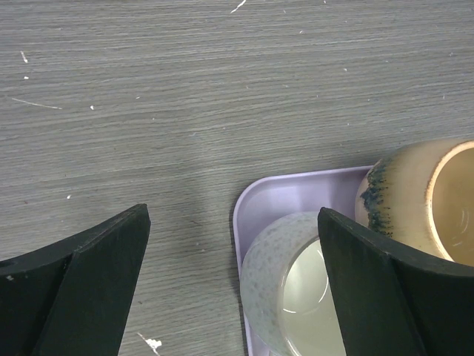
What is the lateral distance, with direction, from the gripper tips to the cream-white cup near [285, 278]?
2.7 cm to the right
